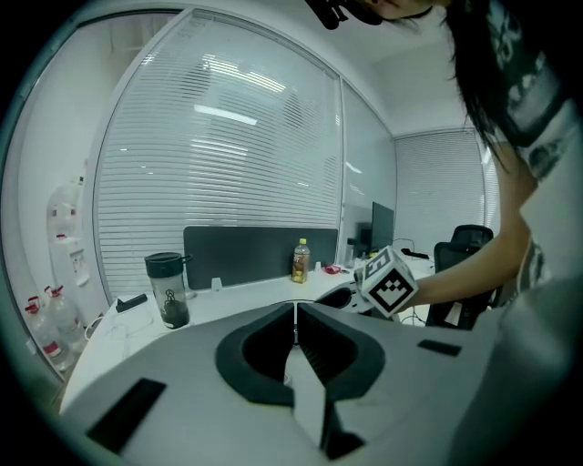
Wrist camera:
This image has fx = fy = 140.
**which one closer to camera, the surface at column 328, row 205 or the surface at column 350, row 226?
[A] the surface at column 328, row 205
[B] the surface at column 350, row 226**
A

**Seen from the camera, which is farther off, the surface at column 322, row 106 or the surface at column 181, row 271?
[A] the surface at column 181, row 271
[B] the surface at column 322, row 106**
B

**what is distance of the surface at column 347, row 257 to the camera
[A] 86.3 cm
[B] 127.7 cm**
A

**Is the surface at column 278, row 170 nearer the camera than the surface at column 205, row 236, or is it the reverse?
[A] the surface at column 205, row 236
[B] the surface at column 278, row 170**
A

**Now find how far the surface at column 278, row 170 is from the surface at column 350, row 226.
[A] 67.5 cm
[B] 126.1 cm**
A

